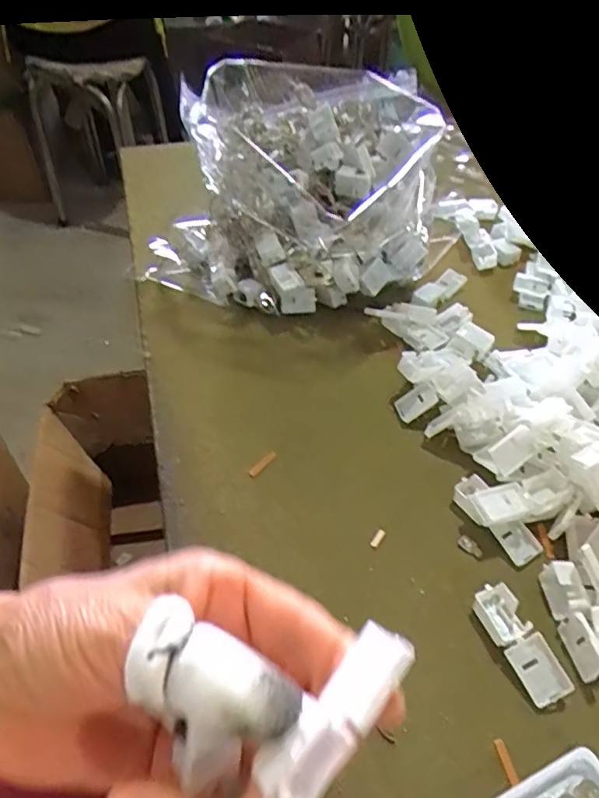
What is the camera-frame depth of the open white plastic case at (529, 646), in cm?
27.9
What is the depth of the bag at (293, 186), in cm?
48.0
